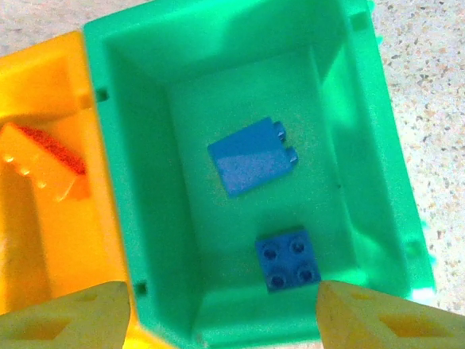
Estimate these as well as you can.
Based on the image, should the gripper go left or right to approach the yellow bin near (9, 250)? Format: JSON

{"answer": "left"}

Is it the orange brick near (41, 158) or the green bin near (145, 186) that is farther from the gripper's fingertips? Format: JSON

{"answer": "orange brick"}

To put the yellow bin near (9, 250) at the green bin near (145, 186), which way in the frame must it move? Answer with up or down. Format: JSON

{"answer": "up"}

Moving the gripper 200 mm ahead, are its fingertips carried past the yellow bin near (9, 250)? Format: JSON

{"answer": true}

